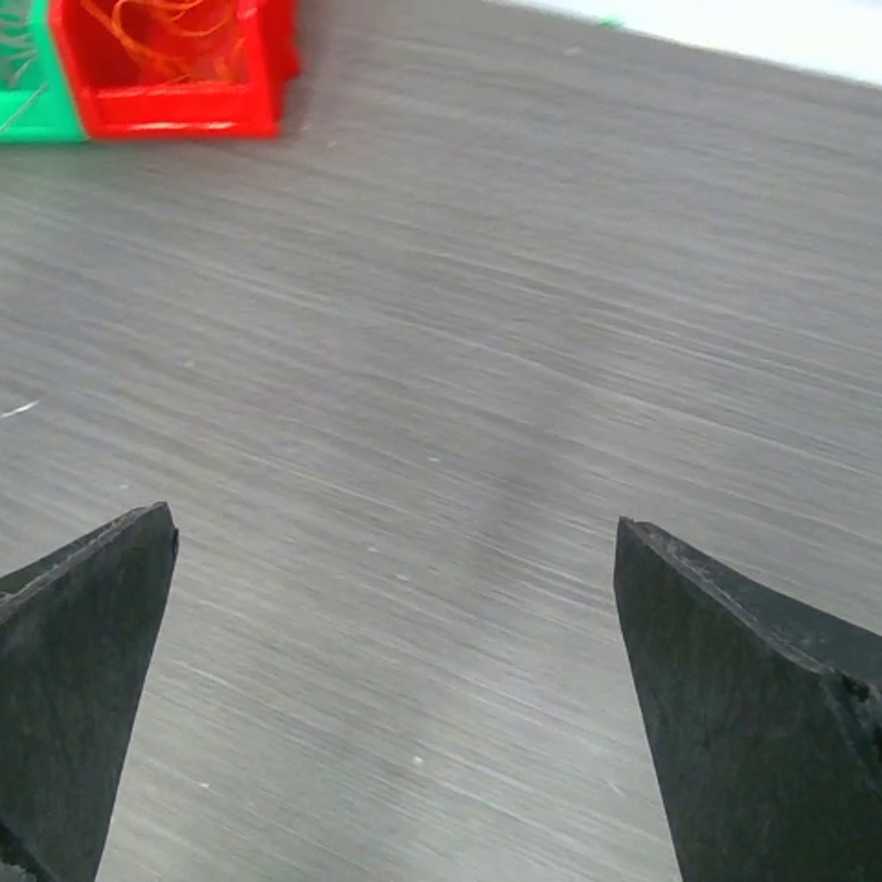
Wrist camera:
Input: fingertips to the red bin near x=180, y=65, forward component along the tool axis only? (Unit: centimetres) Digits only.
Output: 40.6
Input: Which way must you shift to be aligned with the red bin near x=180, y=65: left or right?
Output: left
